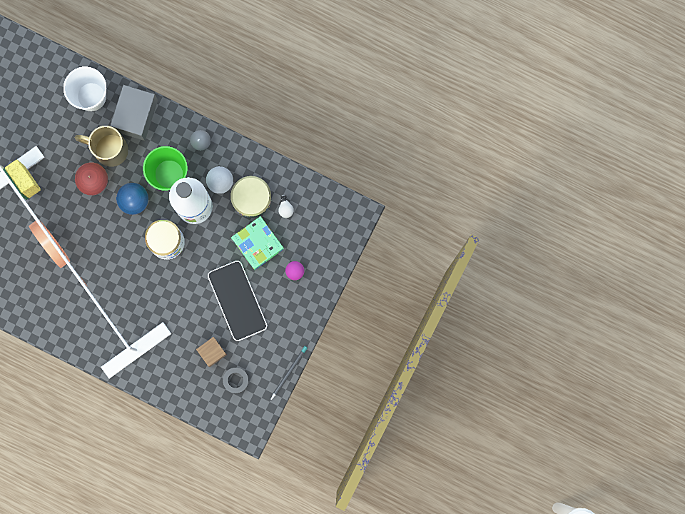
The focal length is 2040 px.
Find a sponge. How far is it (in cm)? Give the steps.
Position in the image: (21, 179)
Edge pixels: (11, 163), (33, 194)
Size in the image = sqrt((33 - 11)**2 + (194 - 163)**2) = 38 px
Real size ~ 8.0 cm
Depth = focal length * real size / size in the image = 2040 * 8.0 / 38 = 429.5 cm
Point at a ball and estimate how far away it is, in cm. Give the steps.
Position in the image: (132, 198)
Edge pixels: (121, 187), (142, 209)
Size in the image = sqrt((142 - 121)**2 + (209 - 187)**2) = 30 px
Real size ~ 6.4 cm
Depth = focal length * real size / size in the image = 2040 * 6.4 / 30 = 435.2 cm
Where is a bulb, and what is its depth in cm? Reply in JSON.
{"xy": [285, 208], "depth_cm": 427.1}
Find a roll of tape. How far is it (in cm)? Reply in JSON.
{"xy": [48, 244], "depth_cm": 415.5}
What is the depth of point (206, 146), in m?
4.283
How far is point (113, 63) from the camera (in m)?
5.188
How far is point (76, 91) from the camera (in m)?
4.303
